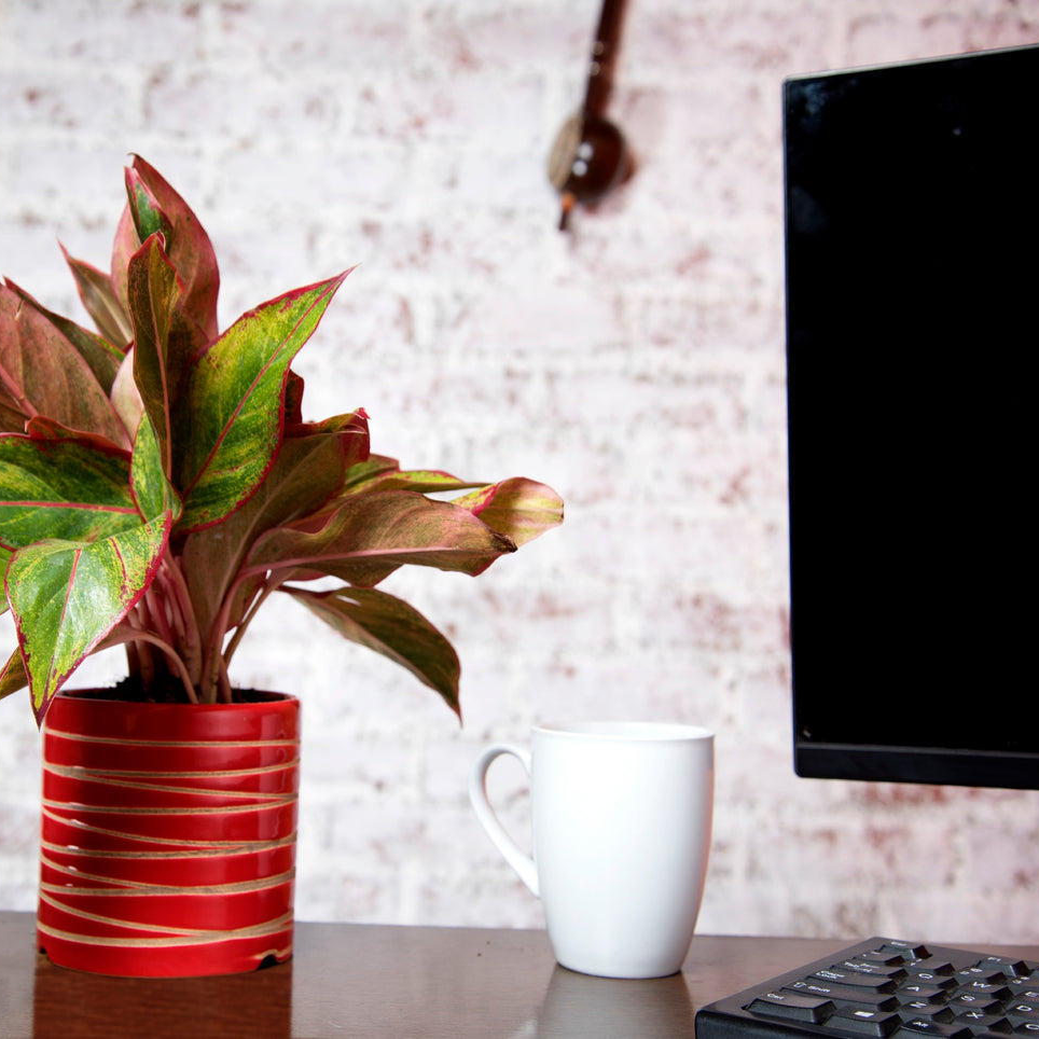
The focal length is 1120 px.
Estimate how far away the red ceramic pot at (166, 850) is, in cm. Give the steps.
Edge pixels: (166, 704), (166, 977)
True size ≈ 13.6 cm
Size in pixels = 977 - 704 = 273 px
Depth = focal length × true size / size in pixels = 1120 × 13.6 / 273 = 55.8 cm
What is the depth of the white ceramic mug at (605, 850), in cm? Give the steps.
Edge pixels: (591, 722), (591, 975)
True size ≈ 13.0 cm
Size in pixels = 975 - 722 = 253 px
Depth = focal length × true size / size in pixels = 1120 × 13.0 / 253 = 57.5 cm
